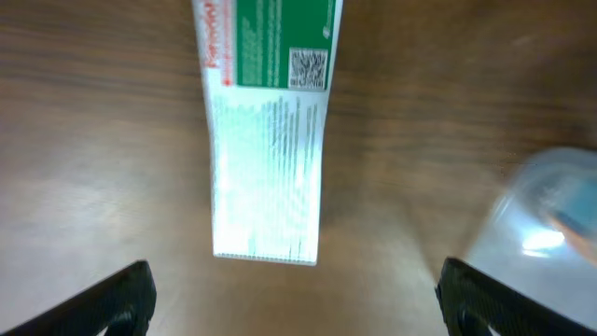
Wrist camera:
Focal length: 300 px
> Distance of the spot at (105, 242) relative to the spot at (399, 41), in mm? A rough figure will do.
~200 mm
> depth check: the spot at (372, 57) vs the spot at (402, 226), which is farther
the spot at (402, 226)
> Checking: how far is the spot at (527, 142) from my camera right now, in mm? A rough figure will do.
~146 mm
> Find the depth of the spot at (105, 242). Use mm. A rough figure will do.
~186 mm
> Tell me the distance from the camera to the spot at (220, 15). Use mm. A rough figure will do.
~103 mm
